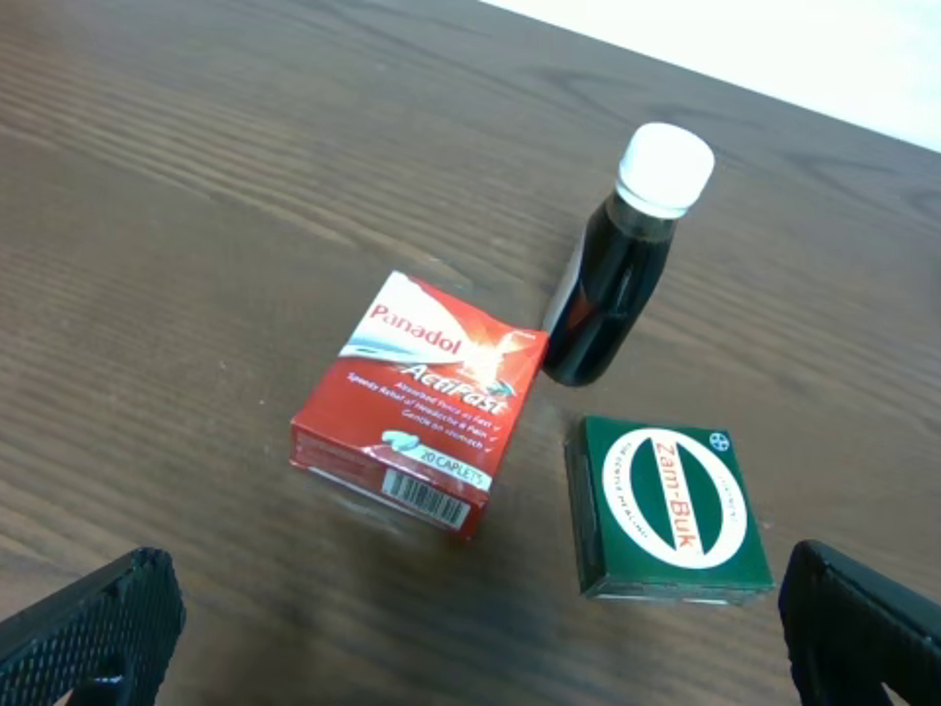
> If one sentence says the white cap seen at (x=667, y=159) is not left of centre and another says the white cap seen at (x=667, y=159) is not right of centre, which sentence is wrong, the first or the second?
the second
> Does the white cap seen at (x=667, y=159) come after or before the image centre in a right-to-left scan?
before
> If I pad the canvas so the green Zam-Buk box seen at (x=667, y=538) ends up centred, which side needs the extra padding, right or left?
right
> Does the dark bottle seen at (x=614, y=265) lie within pixel columns 0 to width / 2?
no
